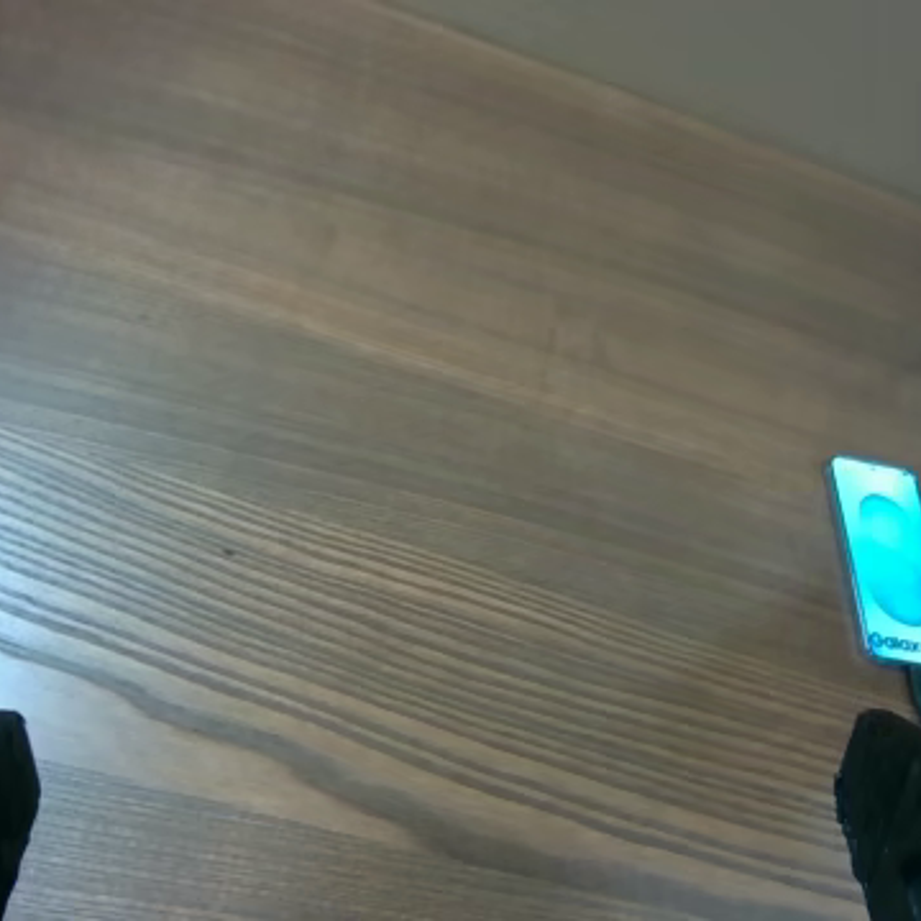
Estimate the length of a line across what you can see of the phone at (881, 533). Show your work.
True span ≈ 14.5 cm
Edge pixels: (860, 458), (919, 664)
Apparent span = √((919 - 860)² + (664 - 458)²) = 214 px
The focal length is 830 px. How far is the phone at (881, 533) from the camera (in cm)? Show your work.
Distance from the camera = focal length · true span / apparent span = 830 · 14.5 / 214 = 56.2 cm
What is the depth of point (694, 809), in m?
0.427
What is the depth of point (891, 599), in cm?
52.5
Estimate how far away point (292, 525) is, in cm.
45.0
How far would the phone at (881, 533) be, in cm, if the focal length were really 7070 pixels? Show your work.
Distance from the camera = focal length · true span / apparent span = 7070 · 14.5 / 214 = 479.0 cm
